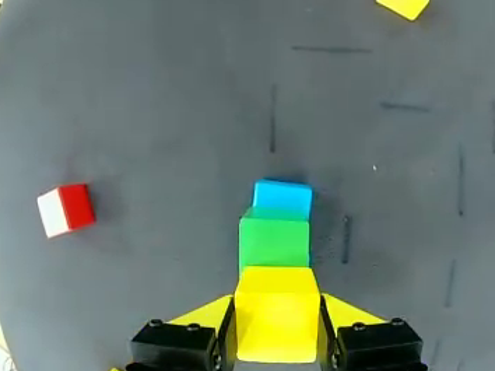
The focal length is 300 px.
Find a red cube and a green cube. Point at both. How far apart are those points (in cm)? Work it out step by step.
Red cube: pixel (65, 207), depth ≈ 15.3 cm
Green cube: pixel (273, 237), depth ≈ 12.4 cm
Difference across the image ≈ 14.0 cm
Depth difference = 15.3 - 12.4 = 2.9 cm
Distance = sqrt(difference across the image^2 + depth difference^2) = sqrt(14.0^2 + 2.9^2) = 14.3 cm
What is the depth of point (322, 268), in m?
0.185
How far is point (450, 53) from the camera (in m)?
0.170
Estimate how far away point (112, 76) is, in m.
0.174
